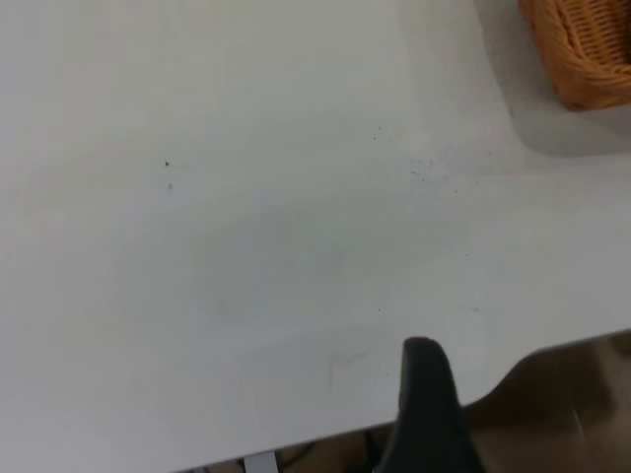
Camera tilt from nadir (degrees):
22°
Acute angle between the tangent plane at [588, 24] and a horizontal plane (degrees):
1°
